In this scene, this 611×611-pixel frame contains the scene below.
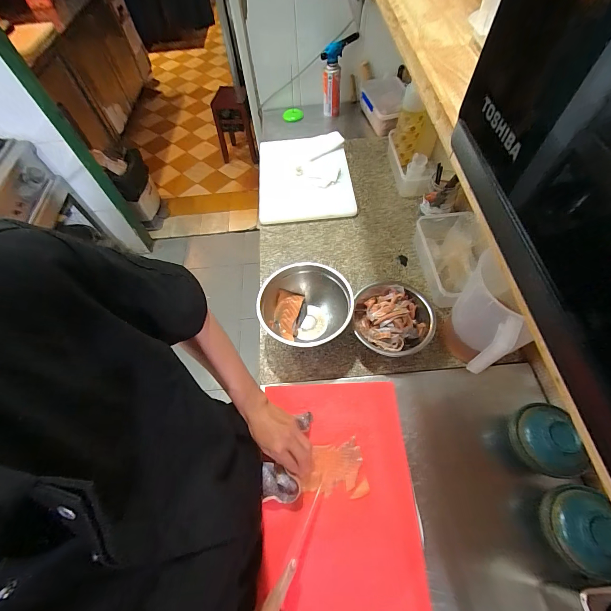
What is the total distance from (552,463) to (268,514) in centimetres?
50.1

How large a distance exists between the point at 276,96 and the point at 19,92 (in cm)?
116.6

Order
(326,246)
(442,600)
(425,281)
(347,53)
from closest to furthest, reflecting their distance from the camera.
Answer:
(442,600) → (425,281) → (326,246) → (347,53)

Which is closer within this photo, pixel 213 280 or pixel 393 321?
pixel 393 321

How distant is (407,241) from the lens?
88.7 centimetres

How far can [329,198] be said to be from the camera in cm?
102.4

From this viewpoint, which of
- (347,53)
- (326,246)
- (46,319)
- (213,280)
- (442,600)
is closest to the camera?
(46,319)

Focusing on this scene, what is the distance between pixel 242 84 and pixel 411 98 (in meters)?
1.90

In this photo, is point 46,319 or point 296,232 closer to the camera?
point 46,319

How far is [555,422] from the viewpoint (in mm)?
526

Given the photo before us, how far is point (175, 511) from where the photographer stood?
31.8 cm

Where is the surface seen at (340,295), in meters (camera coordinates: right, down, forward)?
(0.085, -0.024, 0.728)

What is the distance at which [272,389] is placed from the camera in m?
0.66

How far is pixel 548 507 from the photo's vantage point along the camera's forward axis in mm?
521

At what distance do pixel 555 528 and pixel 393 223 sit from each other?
2.515 feet

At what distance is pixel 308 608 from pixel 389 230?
86.8cm

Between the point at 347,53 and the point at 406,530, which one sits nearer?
the point at 406,530

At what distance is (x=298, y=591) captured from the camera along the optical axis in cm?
49.2

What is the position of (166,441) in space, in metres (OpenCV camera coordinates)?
(-0.146, 0.143, 0.319)

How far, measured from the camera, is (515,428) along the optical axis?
573 mm

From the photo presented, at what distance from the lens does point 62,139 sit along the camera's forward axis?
5.140ft

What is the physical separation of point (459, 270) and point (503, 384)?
30.8 cm

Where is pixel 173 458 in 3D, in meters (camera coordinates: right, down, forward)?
(-0.143, 0.165, 0.327)
